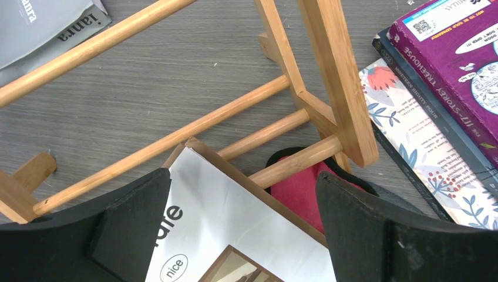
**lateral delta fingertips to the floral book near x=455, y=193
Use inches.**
right 7.9 inches

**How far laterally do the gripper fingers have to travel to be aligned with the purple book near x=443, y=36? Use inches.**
right 7.4 inches

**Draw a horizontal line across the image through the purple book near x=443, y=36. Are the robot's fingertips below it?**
yes

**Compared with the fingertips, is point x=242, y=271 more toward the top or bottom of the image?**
bottom

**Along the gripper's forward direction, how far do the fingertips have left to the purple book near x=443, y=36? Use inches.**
5.7 inches

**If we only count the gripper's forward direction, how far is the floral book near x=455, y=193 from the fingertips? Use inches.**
1.3 inches

